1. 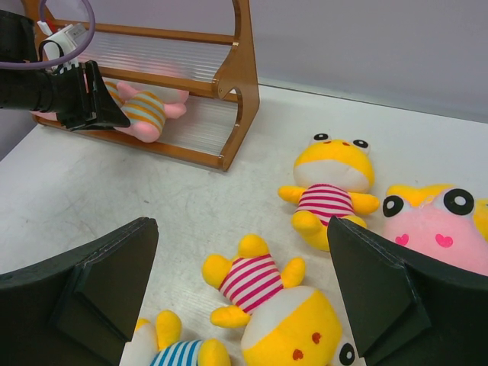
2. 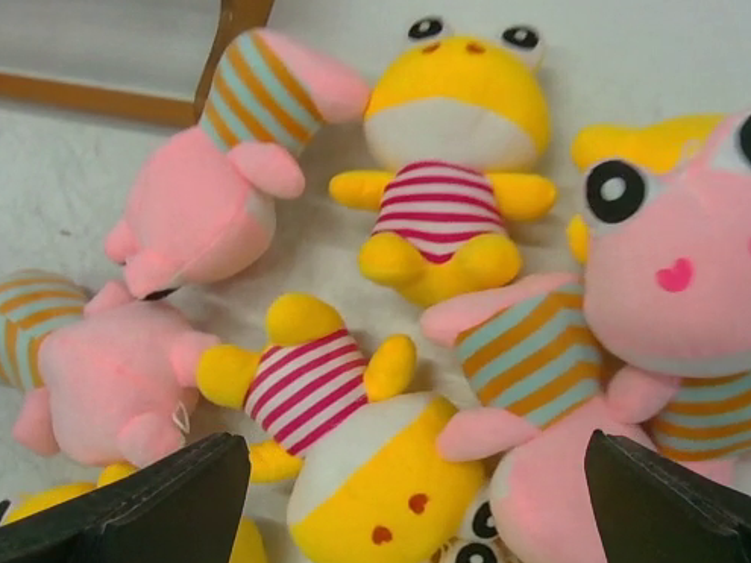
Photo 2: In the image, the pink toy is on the left.
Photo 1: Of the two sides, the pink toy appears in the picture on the right.
